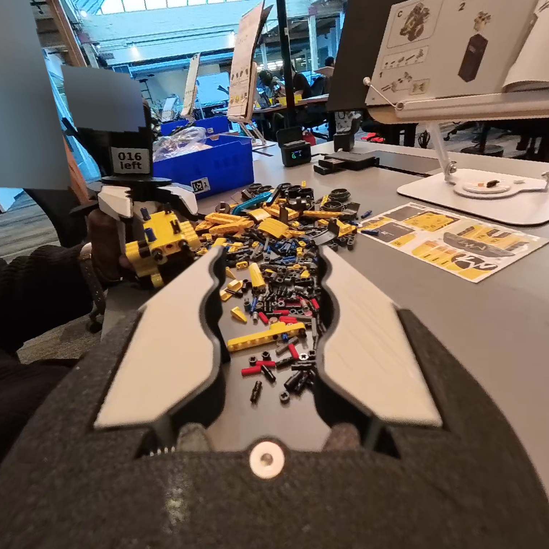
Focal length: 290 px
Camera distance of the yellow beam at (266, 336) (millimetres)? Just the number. 254
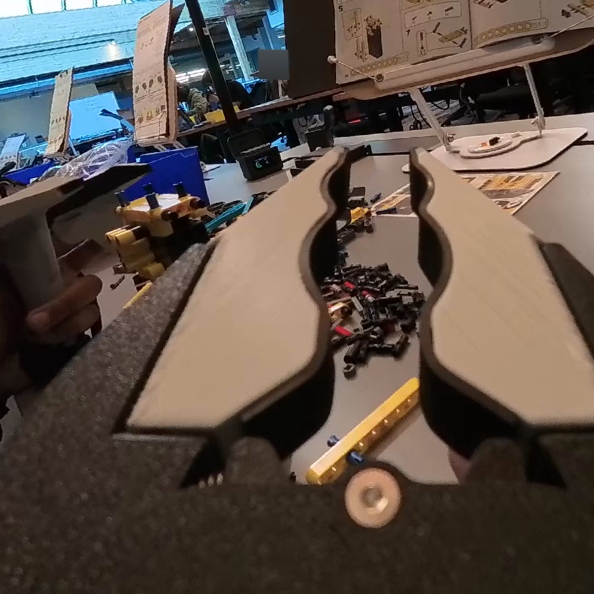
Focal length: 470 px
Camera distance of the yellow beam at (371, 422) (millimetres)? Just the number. 236
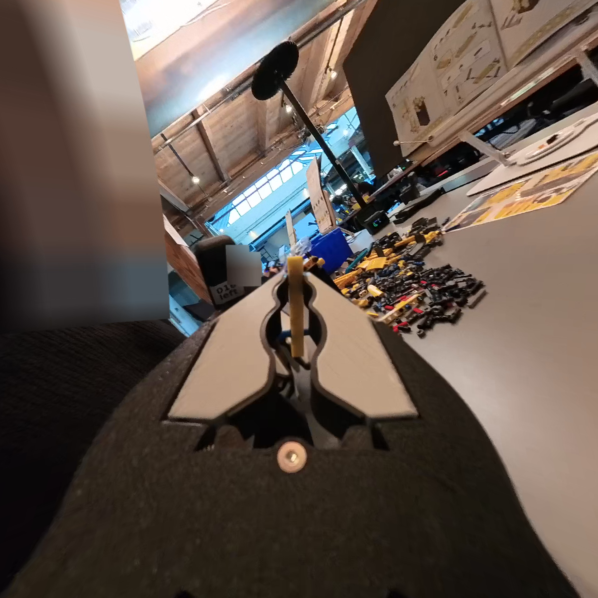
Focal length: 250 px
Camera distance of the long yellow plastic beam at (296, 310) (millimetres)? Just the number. 148
